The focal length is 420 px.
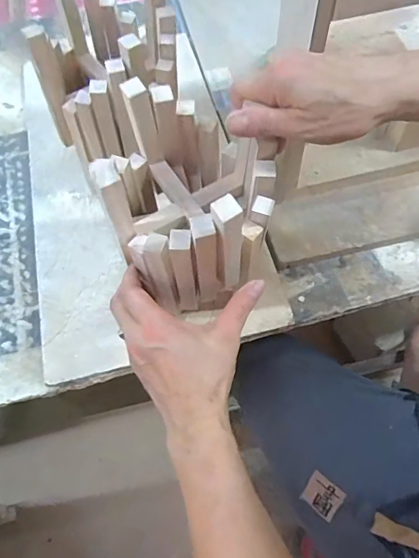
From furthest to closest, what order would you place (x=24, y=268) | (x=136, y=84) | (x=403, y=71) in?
1. (x=24, y=268)
2. (x=136, y=84)
3. (x=403, y=71)

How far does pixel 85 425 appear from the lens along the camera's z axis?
66.8cm

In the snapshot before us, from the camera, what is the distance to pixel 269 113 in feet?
1.10

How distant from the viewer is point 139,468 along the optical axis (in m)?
0.63

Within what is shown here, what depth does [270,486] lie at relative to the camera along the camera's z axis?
46.4cm

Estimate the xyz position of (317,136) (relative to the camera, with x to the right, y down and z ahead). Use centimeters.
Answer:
(8.6, -11.4, 33.6)

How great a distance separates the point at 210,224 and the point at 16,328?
12.68 inches

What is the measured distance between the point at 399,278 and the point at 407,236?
6.1cm

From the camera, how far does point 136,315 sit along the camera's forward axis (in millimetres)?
371

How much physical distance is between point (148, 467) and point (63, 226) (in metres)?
0.38

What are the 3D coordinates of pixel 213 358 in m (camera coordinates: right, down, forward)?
(0.003, 0.069, 0.363)

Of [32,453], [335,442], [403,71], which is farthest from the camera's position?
[32,453]

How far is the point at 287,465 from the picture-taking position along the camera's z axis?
46.9 cm

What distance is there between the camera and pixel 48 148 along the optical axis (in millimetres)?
643

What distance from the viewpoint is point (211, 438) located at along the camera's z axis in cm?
33.8

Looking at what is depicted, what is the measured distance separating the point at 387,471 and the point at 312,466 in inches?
3.03

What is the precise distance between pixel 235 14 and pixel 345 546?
852 mm

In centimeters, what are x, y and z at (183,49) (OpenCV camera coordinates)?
(-4.5, -40.2, 73.4)

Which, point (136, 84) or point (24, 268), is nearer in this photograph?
point (136, 84)

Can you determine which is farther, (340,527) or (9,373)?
(9,373)

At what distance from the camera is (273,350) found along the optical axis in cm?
53.1

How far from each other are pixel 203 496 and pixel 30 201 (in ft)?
1.56

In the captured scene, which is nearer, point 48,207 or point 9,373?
point 9,373
